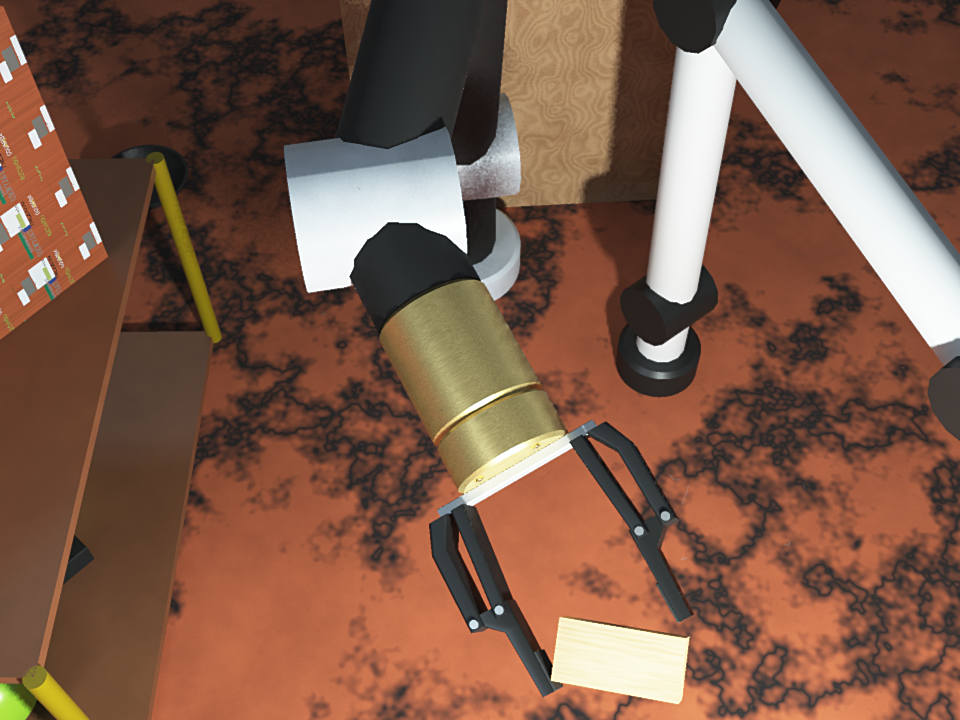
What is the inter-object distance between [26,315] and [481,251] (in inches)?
15.83

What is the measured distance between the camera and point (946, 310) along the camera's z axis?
1.965 feet

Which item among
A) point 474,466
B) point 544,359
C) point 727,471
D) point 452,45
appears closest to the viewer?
point 474,466

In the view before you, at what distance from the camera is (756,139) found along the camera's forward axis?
1151mm

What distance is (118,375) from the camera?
3.195ft

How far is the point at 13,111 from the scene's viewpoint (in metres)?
0.649

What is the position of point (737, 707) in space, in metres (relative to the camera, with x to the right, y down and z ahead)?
(0.185, 0.249, 0.808)

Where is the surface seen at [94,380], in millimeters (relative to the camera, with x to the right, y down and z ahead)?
(-244, 13, 714)

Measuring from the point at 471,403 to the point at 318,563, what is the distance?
0.354 metres

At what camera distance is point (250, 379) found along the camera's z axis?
0.981 metres

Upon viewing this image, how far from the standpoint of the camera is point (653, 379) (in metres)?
0.941

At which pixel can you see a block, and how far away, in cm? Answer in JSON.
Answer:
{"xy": [620, 659], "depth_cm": 55.4}

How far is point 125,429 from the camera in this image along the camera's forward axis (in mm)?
941

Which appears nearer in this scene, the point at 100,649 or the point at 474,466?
the point at 474,466

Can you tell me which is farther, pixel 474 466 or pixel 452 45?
pixel 452 45

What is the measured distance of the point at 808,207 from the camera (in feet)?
3.590

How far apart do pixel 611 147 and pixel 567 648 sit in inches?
23.44

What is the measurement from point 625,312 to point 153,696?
46.4 centimetres
